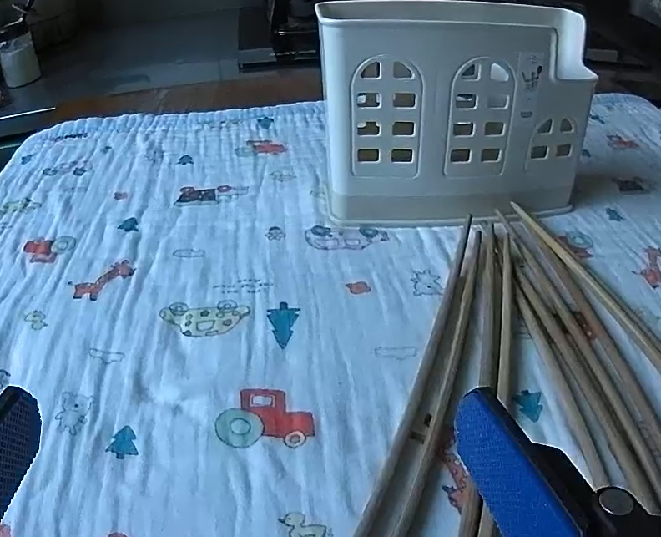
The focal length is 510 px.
- Which of the white utensil holder at pixel x=450, y=119 and the cartoon-print cloth at pixel x=158, y=360 is the camera farther from?
- The white utensil holder
- Looking at this photo, what's the depth of pixel x=66, y=266?
- 32.1 centimeters
- Check whether the distance from the camera to pixel x=291, y=271 is below 20 centimeters.
- No
- Give me the range from the camera to pixel x=623, y=176.
- 41.7 centimeters
- Is pixel x=113, y=187 or pixel x=604, y=515 the nearer one?
- Pixel x=604, y=515
- Please identify which of pixel x=637, y=269 and pixel x=305, y=35 is nearest the camera.
- Pixel x=637, y=269
